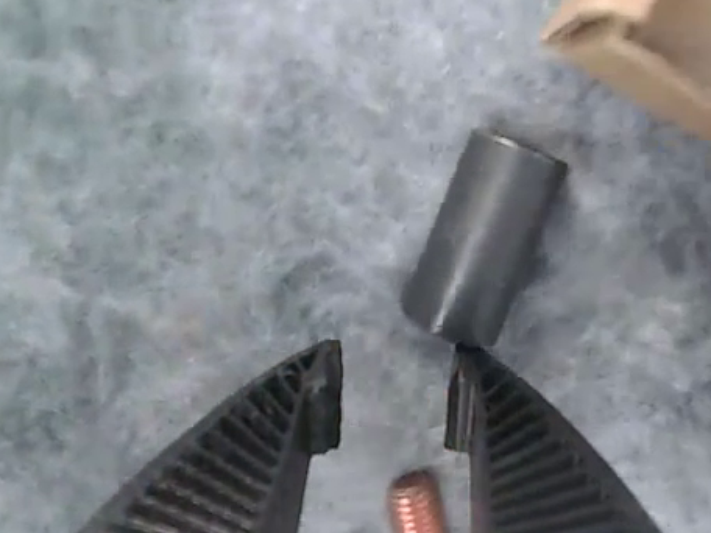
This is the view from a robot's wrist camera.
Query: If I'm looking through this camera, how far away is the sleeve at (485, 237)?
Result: 5.0in
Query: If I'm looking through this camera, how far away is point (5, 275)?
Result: 6.0in
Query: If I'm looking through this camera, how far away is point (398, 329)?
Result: 5.7in
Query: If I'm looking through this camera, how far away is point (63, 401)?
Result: 6.2in
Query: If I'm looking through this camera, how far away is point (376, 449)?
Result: 5.9in
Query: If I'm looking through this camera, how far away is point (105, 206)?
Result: 5.8in
